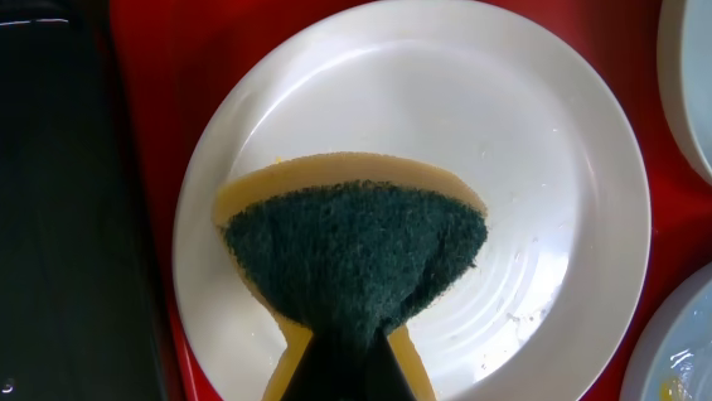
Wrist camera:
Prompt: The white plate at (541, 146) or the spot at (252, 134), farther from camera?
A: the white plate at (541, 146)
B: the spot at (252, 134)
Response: A

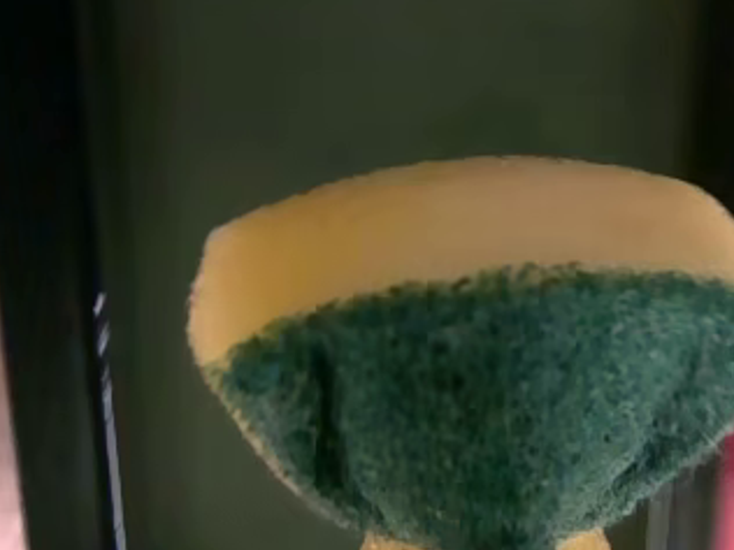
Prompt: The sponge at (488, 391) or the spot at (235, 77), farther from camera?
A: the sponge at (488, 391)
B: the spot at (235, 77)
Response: B

